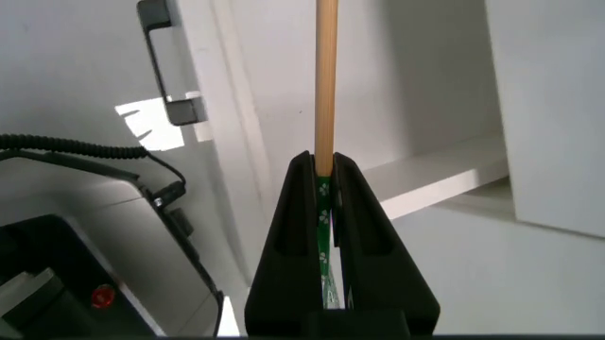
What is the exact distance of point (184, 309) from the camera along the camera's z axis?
0.47 metres

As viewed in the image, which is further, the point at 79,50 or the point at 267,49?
the point at 79,50

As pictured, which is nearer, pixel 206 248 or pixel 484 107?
pixel 484 107

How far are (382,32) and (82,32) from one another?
0.56 m

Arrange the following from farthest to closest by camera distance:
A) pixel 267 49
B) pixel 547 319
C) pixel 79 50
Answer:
pixel 79 50 → pixel 267 49 → pixel 547 319

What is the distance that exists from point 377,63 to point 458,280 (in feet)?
0.85

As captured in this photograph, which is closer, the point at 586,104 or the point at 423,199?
the point at 586,104

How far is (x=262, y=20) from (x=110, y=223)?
0.34 metres

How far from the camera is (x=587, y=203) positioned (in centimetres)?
20.0

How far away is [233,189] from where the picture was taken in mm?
179

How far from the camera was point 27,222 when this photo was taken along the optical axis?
1.325 feet

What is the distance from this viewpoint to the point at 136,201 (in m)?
0.44

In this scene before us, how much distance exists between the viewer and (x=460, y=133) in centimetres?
39.1

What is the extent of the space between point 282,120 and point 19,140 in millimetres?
383

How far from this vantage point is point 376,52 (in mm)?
354

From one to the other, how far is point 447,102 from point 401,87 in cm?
6.8

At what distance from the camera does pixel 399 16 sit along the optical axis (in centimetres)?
35.5

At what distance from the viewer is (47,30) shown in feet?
1.84

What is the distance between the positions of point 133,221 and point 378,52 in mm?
401

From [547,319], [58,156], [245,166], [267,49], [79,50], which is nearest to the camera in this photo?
[245,166]

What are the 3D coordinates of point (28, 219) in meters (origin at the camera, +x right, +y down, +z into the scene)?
(-0.356, 0.063, 0.404)

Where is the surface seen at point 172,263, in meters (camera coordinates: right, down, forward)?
(-0.191, 0.140, 0.465)

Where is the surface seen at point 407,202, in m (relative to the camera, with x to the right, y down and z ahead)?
(0.090, 0.026, 0.252)
